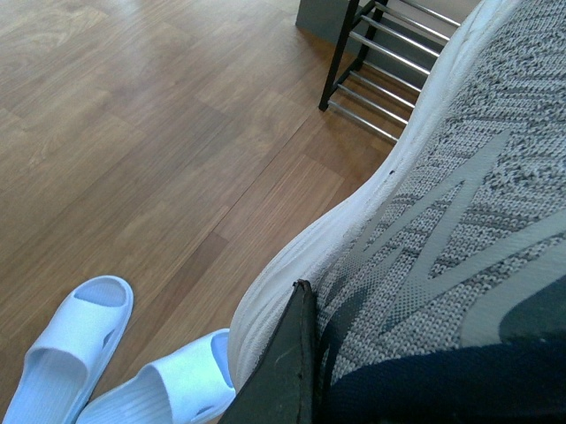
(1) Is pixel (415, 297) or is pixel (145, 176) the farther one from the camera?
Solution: pixel (145, 176)
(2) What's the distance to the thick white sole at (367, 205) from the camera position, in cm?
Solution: 11.1 centimeters
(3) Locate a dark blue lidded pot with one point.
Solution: no dark blue lidded pot in view
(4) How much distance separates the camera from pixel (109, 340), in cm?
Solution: 46.5 centimeters
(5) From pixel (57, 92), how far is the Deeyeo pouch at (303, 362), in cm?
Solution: not in the image
